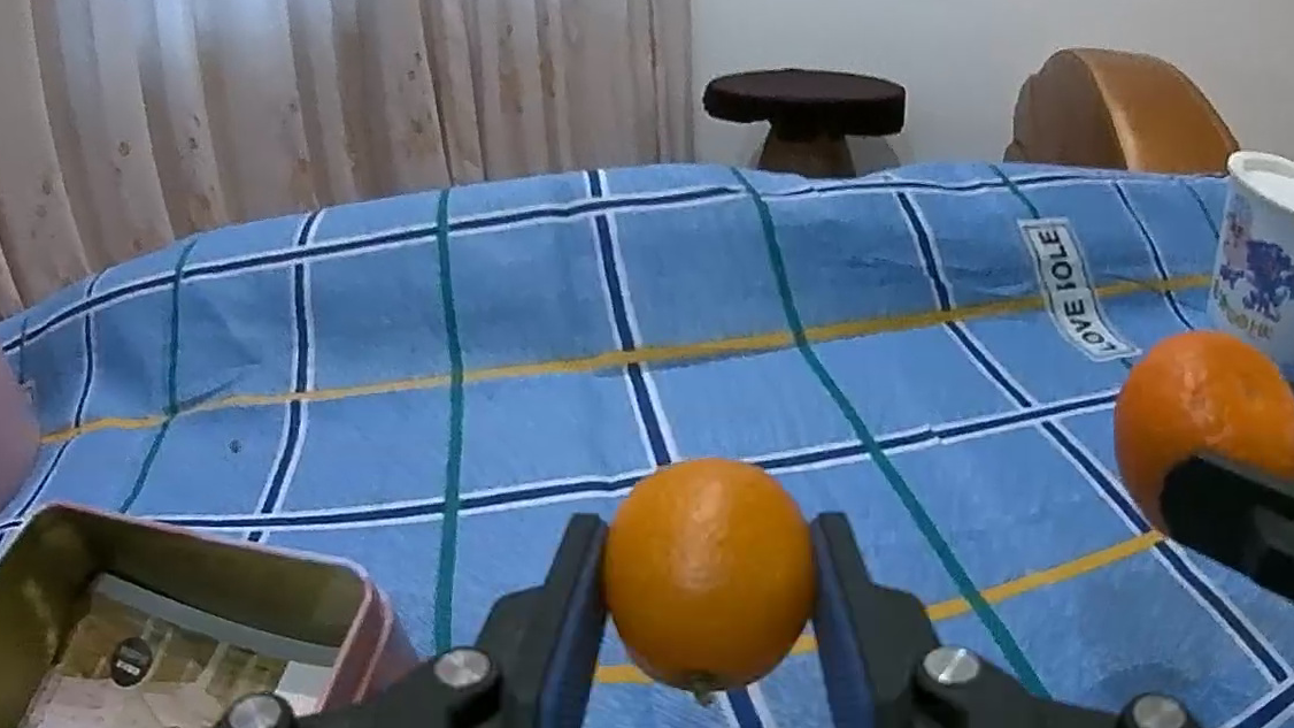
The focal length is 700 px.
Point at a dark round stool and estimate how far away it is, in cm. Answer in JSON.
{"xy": [814, 107], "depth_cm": 185.5}
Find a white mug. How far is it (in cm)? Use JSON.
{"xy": [1292, 231], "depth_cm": 25.8}
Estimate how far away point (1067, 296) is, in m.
0.338
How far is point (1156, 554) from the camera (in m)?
0.196
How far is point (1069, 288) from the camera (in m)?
0.339
